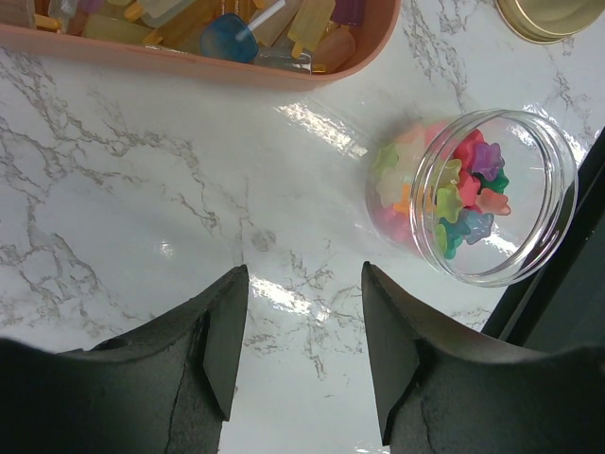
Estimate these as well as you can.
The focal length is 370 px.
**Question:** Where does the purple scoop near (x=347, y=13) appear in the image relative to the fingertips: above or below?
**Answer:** The purple scoop near (x=347, y=13) appears above the fingertips in the image.

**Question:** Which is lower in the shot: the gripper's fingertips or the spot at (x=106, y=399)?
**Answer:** The spot at (x=106, y=399) is lower in the shot.

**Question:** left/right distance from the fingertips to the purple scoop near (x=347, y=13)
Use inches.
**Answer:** That's 0.8 inches to the right.

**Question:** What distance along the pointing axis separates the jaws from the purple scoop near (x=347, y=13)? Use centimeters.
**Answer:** Close to 11.8 centimeters.

